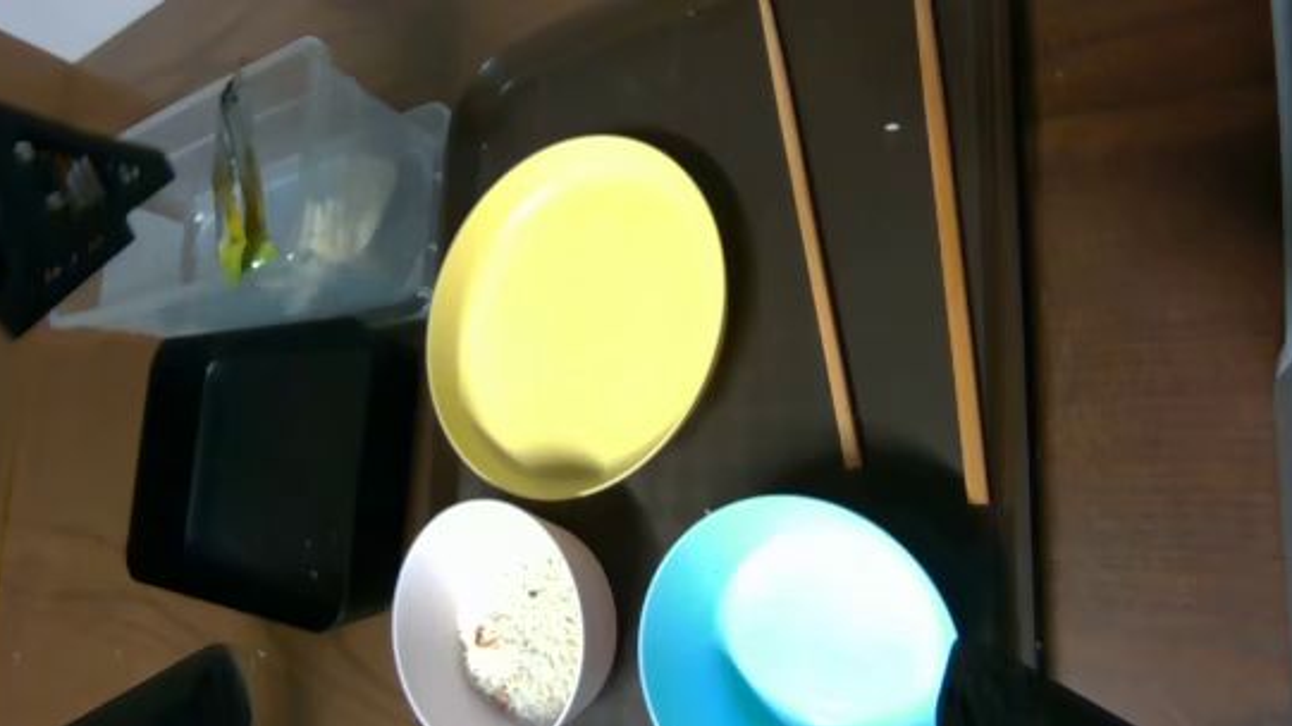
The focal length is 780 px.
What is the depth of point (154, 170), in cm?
34.5
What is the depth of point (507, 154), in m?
0.450
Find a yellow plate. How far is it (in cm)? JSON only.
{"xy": [576, 306], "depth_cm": 40.5}
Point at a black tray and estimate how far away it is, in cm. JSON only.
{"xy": [646, 72], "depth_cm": 39.8}
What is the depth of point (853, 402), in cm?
31.5
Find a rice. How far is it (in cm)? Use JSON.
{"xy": [519, 629], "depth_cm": 38.8}
